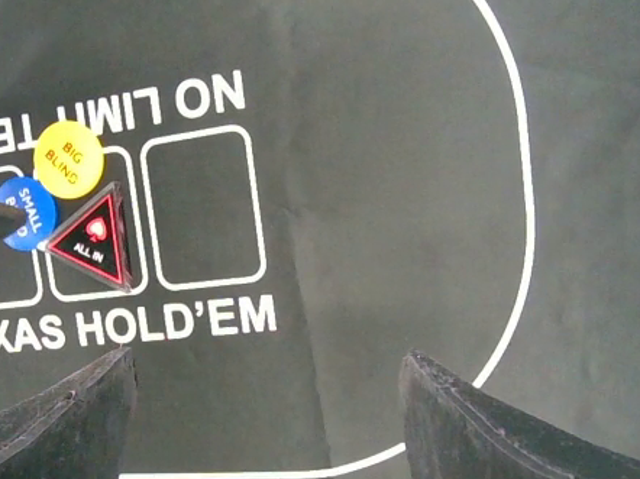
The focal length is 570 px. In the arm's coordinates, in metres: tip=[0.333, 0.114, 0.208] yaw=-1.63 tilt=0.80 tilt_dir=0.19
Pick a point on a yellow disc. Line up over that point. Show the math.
Yellow disc: pixel (68, 152)
Where the gripper would land: (348, 292)
Gap right in the image ≈ -0.179 m
Gap up in the image ≈ 0.086 m
Image right, in the arm's axes = (cos(yaw), sin(yaw)) = (cos(-1.63), sin(-1.63)) = (-0.059, -0.998)
Image up, in the arm's axes = (-sin(yaw), cos(yaw)) = (0.998, -0.059)
Move = gap right · image right + gap up · image up = -0.179 · (-0.059, -0.998) + 0.086 · (0.998, -0.059) = (0.096, 0.174) m
Goal = tip + move = (0.333, 0.114) + (0.096, 0.174) = (0.429, 0.288) m
Distance to move = √(0.096² + 0.174²) = 0.199 m
Lined up before the move (within 0.02 m)? 0.199 ≥ 0.02, so no
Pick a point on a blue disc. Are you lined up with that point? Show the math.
Blue disc: pixel (23, 193)
Where the gripper would land: (348, 292)
Gap right in the image ≈ -0.215 m
Gap up in the image ≈ 0.060 m
Image right, in the arm's axes = (cos(yaw), sin(yaw)) = (cos(-1.63), sin(-1.63)) = (-0.059, -0.998)
Image up, in the arm's axes = (-sin(yaw), cos(yaw)) = (0.998, -0.059)
Move = gap right · image right + gap up · image up = -0.215 · (-0.059, -0.998) + 0.060 · (0.998, -0.059) = (0.073, 0.211) m
Goal = tip + move = (0.333, 0.114) + (0.073, 0.211) = (0.406, 0.325) m
Distance to move = √(0.073² + 0.211²) = 0.223 m
Lined up (within 0.02 m)? 0.223 ≥ 0.02, so no
